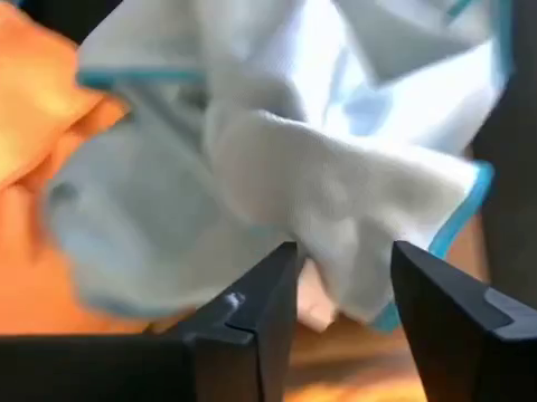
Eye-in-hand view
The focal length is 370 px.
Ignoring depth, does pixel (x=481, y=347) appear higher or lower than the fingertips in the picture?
Pixel (x=481, y=347) is lower in the picture.
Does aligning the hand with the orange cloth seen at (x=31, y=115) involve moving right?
no
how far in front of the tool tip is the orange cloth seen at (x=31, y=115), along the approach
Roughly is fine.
155 mm.
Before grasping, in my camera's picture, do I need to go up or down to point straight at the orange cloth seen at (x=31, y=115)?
Go up to aim at the orange cloth seen at (x=31, y=115).
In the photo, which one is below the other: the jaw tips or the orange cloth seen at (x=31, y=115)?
In the photo, the jaw tips are below the orange cloth seen at (x=31, y=115).
